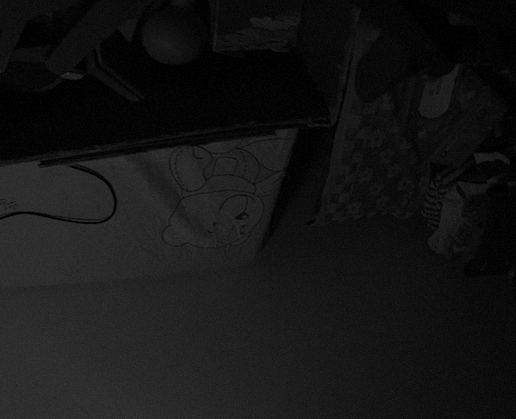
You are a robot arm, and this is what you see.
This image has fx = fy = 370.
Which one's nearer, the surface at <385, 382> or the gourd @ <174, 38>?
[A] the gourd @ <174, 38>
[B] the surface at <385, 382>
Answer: [A]
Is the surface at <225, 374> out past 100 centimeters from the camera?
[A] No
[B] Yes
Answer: [A]
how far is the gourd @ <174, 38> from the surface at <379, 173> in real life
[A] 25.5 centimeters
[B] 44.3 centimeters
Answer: [B]
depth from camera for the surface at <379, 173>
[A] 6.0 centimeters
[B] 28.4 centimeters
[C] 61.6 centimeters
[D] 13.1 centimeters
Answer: [C]
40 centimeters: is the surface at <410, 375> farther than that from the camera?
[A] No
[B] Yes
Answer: [B]
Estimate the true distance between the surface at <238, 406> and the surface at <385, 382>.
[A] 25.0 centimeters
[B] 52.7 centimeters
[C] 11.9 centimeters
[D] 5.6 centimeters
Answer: [A]
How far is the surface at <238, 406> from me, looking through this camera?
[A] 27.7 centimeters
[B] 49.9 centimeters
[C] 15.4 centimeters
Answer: [B]
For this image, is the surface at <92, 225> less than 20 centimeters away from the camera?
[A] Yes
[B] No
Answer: [B]
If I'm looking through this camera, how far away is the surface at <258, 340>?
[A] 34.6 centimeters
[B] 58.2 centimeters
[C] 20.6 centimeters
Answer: [B]
